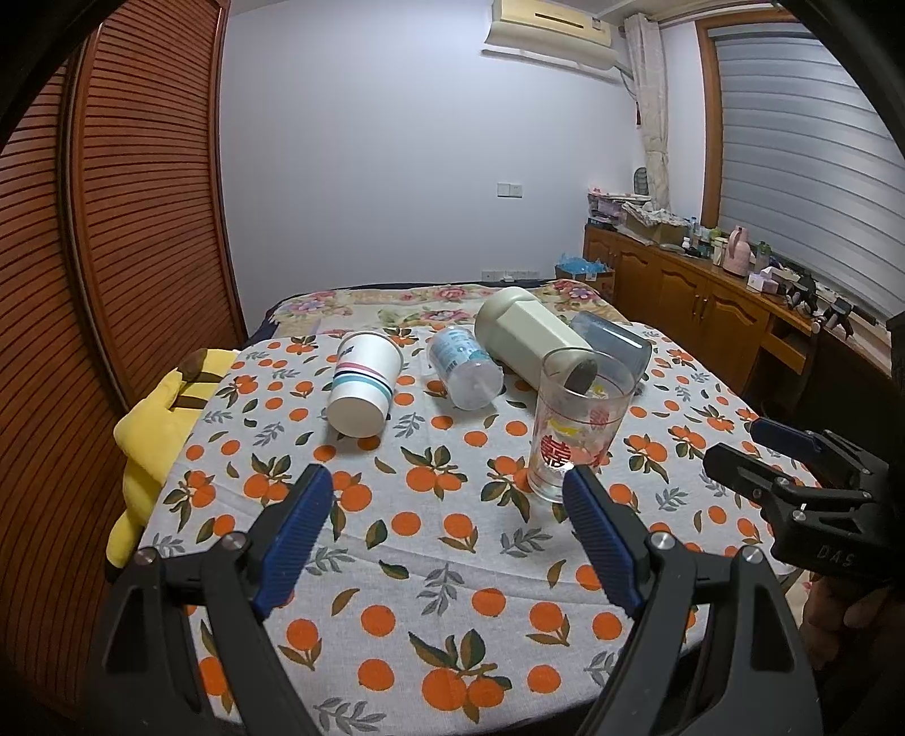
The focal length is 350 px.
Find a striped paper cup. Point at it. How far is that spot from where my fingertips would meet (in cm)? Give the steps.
Where the fingertips would meet: at (447, 468), depth ≈ 13.1 cm
Striped paper cup: at (365, 390), depth ≈ 28.9 cm
Ahead = object depth - fingertip depth = 28.9 - 13.1 = 15.8 cm
Right of the fingertips ≈ -7.0 cm
Down from the fingertips ≈ -2.4 cm
Straight-line distance = √(ahead² + right² + down²) = √(15.8² + (-7.0)² + (-2.4)²) = 17.4 cm
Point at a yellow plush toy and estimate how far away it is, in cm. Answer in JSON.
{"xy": [152, 429], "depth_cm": 37.3}
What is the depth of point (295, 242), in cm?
186.8
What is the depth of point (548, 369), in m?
0.223
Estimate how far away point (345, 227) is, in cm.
189.1
